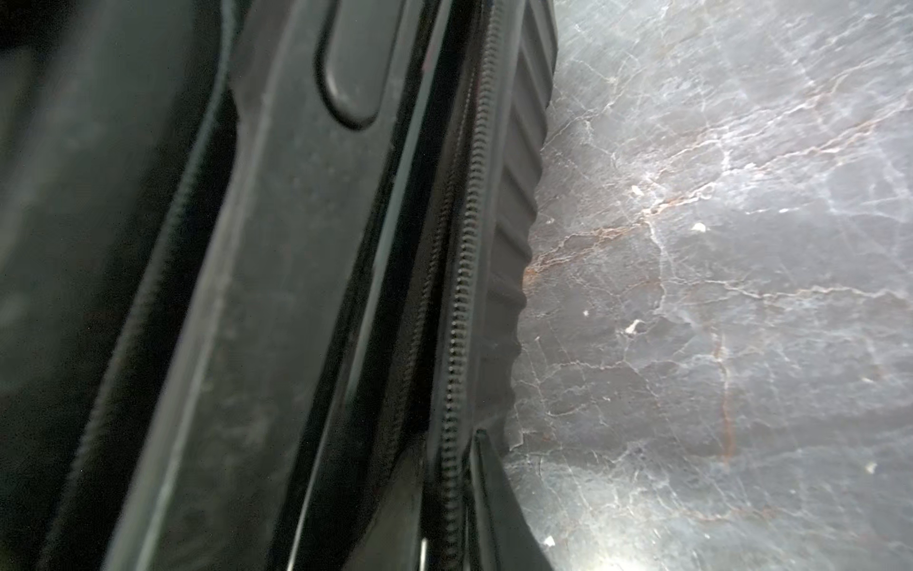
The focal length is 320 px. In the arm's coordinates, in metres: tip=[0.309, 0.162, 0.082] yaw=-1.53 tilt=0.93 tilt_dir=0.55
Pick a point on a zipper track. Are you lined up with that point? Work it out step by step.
Zipper track: at (448, 438)
Going straight down, the gripper lands at: (535, 434)
Offset right in the image ≈ 0.014 m (measured in the arm's xy plane; from this camera angle, the point appears left of the landing spot)
Offset up in the image ≈ 0.009 m
Image right, in the arm's axes = (cos(yaw), sin(yaw)) = (cos(-1.53), sin(-1.53)) = (0.041, -0.999)
Image up, in the arm's axes = (-sin(yaw), cos(yaw)) = (0.999, 0.041)
Move = offset right · image right + offset up · image up = 0.014 · (0.041, -0.999) + 0.009 · (0.999, 0.041) = (0.010, -0.014) m
Target = tip + move = (0.309, 0.162) + (0.010, -0.014) = (0.319, 0.148) m
Length of the move = √(0.010² + (-0.014)²) = 0.017 m
Lined up (within 0.02 m)? 0.017 < 0.02, so yes
